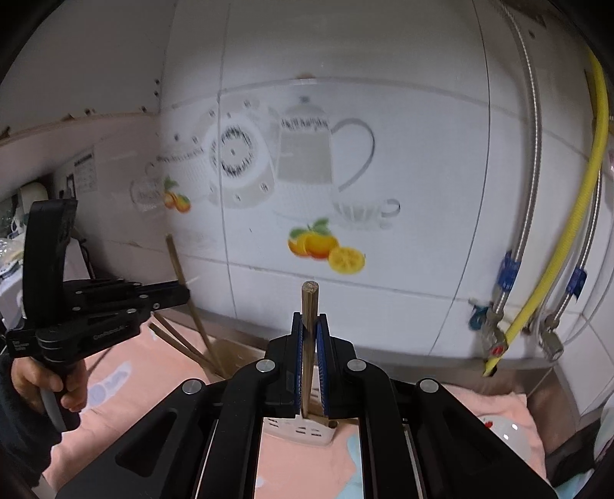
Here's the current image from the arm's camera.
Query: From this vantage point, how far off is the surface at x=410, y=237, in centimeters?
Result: 25.4
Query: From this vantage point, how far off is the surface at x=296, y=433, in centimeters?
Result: 27.1
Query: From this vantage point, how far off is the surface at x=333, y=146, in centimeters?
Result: 23.6
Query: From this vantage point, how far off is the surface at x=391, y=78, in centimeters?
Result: 18.3
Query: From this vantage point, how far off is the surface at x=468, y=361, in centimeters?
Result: 29.2
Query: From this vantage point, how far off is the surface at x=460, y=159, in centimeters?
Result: 19.9
